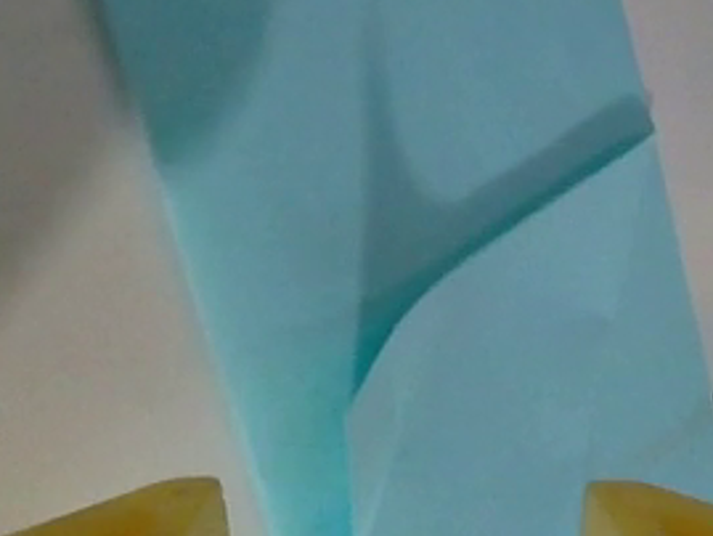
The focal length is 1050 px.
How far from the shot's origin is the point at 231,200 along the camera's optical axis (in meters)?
0.121

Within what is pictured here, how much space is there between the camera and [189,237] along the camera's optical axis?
0.385 feet

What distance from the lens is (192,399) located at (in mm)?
119

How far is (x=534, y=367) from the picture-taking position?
0.159 metres

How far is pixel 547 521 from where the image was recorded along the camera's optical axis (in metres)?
0.162

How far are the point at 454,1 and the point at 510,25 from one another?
12 mm

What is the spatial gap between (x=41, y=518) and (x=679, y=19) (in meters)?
0.139

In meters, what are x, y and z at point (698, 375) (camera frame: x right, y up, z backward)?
(0.062, -0.019, -0.192)

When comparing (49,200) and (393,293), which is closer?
(49,200)

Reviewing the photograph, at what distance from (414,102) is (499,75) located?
0.74 inches

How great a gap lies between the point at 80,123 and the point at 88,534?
0.143 feet

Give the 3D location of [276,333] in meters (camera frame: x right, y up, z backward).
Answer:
(-0.009, -0.007, -0.126)

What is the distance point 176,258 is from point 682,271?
106 millimetres

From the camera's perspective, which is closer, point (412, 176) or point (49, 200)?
point (49, 200)

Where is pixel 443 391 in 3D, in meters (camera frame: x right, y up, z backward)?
(0.012, -0.017, -0.146)

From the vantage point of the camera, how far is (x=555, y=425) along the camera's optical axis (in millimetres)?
163

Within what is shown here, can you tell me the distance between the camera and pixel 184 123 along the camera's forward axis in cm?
11.6

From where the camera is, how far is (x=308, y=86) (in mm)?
128

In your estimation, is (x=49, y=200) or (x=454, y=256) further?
(x=454, y=256)

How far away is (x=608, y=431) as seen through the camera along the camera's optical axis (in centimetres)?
17.3

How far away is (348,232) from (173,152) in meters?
0.027
